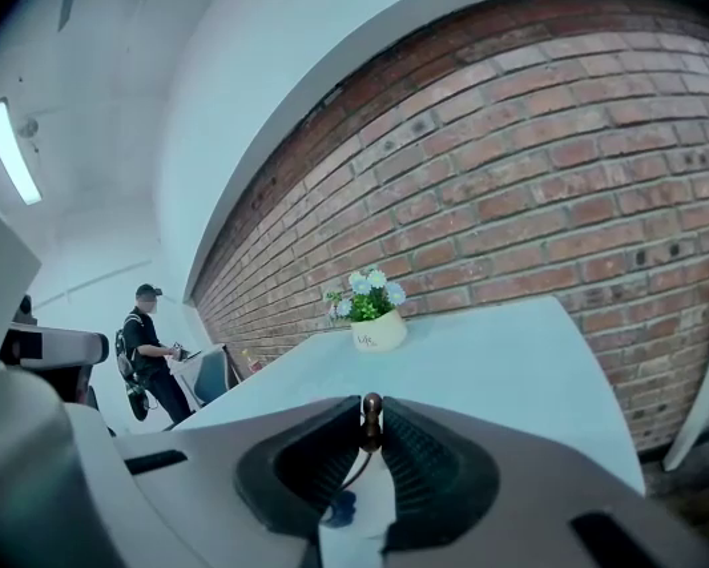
What's the depth to the spot at (185, 309)?
approximately 220.0 cm
How do the spot at (371, 315) and the spot at (307, 197) compare, which is closer to the camera?
the spot at (371, 315)
Range to the spot at (370, 338)?
approximately 41.3 cm
What is the depth value of the spot at (216, 417)?
approximately 38.4 cm
Tell me the distance between the camera and the spot at (365, 222).
approximately 53.9 cm
Where along the depth axis is the spot at (419, 241), counting from the camera?
approximately 46.4 cm
